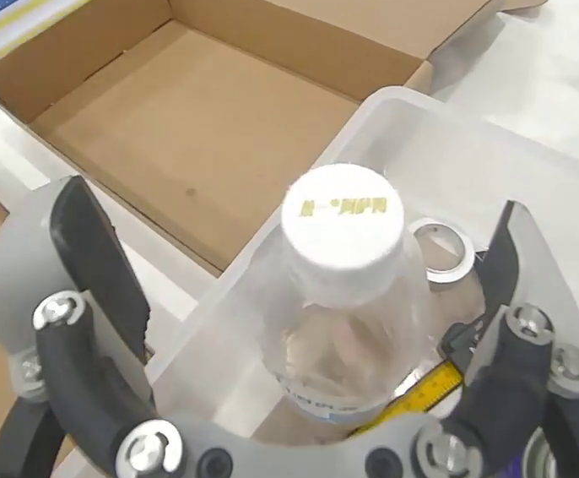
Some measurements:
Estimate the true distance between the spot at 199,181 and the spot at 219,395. Close to 0.164 m.
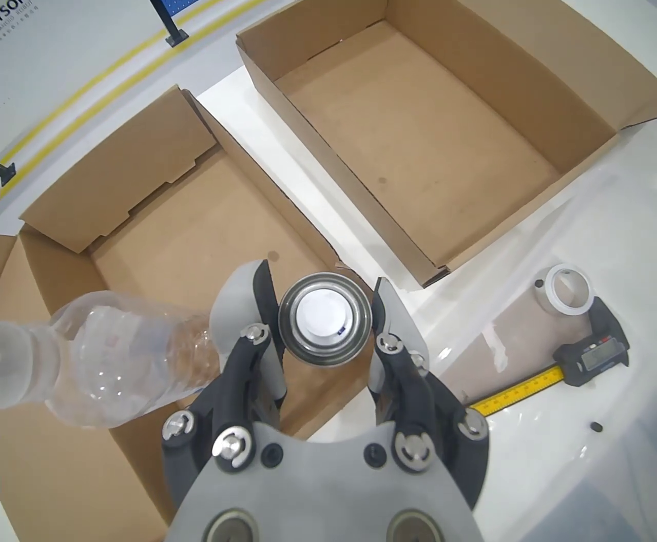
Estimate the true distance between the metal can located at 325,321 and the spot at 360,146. Close to 0.237 m.
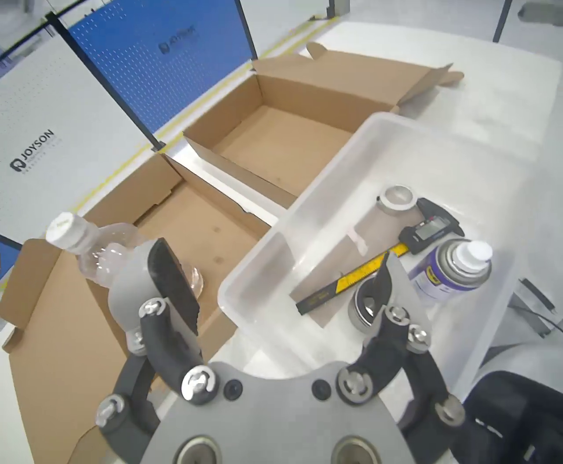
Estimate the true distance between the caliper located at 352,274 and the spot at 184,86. Close to 2.500 m.
